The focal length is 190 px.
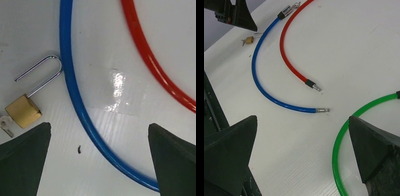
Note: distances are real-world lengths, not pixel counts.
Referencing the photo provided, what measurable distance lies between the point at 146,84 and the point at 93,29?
0.284 feet

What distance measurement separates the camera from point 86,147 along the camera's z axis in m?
0.238

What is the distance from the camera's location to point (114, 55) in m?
0.215

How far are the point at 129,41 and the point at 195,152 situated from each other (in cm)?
15.2

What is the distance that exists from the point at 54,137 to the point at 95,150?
5.4 centimetres

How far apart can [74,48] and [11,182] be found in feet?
0.501

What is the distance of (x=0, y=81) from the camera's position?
0.689ft

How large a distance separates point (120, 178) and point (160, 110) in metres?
0.106

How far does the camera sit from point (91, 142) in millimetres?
237

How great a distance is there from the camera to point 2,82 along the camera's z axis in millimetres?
211

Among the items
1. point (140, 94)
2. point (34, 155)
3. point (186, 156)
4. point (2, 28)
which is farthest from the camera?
point (140, 94)

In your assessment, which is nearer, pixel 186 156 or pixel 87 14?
pixel 186 156

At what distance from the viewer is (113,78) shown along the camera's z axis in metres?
0.221

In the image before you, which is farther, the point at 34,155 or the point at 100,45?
the point at 100,45

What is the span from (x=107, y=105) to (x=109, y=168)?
0.277ft

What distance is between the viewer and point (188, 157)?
8.2cm

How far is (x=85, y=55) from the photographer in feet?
0.695

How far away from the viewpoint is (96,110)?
22.8cm

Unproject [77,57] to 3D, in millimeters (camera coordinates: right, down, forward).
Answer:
(-22, -44, 212)

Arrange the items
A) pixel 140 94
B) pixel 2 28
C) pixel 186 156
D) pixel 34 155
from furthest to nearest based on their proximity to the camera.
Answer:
pixel 140 94 > pixel 2 28 > pixel 34 155 > pixel 186 156

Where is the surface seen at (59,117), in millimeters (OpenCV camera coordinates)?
(-44, 23, 226)

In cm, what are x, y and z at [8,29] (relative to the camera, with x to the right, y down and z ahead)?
(-9.1, -7.0, 19.9)
